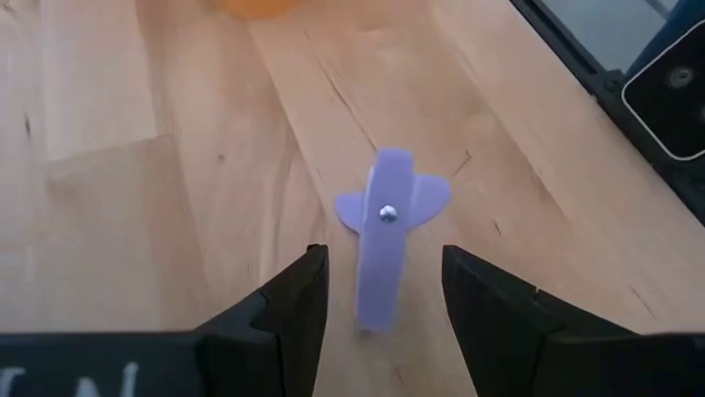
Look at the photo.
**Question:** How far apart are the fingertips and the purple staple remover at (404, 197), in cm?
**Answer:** The separation between the fingertips and the purple staple remover at (404, 197) measures 2.3 cm.

